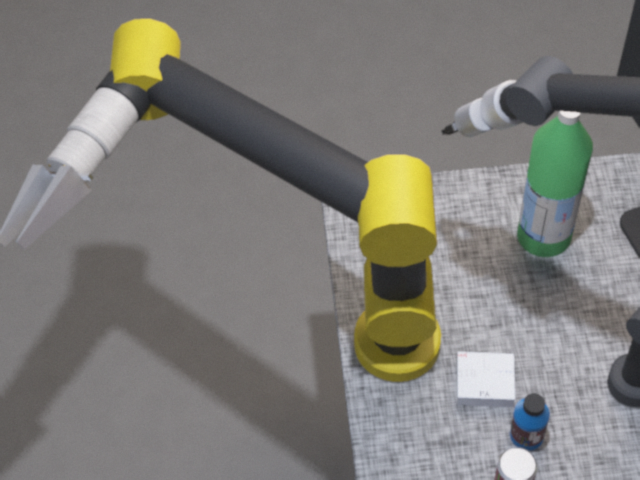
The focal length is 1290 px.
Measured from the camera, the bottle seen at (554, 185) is 6.2 feet away.
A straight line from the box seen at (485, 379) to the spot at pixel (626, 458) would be 0.8 feet long.
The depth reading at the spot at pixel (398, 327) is 6.0 feet.
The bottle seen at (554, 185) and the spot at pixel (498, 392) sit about 1.0 feet from each other.
